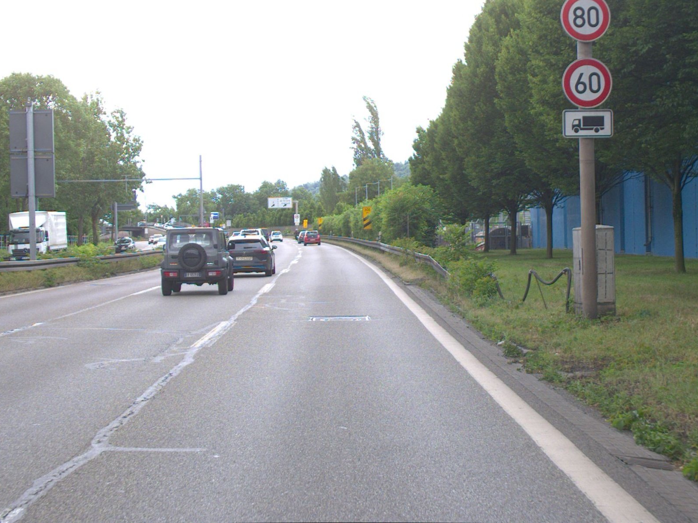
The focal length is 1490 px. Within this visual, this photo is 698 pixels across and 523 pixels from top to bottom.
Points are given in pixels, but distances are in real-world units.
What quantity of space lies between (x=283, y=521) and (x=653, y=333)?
13507mm

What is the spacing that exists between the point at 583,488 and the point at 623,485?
0.28 m

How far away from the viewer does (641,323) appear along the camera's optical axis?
22256 mm

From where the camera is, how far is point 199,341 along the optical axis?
70.1ft

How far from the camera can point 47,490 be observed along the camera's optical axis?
900 centimetres

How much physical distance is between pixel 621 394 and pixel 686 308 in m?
12.4

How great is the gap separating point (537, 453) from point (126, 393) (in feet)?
16.5

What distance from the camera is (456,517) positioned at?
8.14 m

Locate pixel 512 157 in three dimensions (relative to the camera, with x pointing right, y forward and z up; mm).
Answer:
(7178, 65722, 4524)

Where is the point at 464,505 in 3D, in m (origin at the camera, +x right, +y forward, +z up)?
(0.66, 8.53, -1.38)

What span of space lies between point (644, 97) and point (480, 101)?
33459 mm

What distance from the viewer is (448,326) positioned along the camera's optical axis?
24783 mm

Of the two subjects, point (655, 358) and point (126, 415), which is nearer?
point (126, 415)

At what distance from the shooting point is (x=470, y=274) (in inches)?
1297

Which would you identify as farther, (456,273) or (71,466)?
(456,273)

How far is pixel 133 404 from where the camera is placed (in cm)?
1345

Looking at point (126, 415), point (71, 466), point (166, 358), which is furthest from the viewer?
point (166, 358)

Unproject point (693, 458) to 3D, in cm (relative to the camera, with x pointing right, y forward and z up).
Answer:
(237, 1027, -135)

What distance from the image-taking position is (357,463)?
10.0 meters

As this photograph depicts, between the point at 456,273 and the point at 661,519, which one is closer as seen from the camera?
the point at 661,519

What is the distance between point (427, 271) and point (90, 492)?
3607 centimetres

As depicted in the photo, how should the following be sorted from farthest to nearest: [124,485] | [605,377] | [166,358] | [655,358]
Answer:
[166,358] > [655,358] > [605,377] > [124,485]

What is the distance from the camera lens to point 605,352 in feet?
58.4
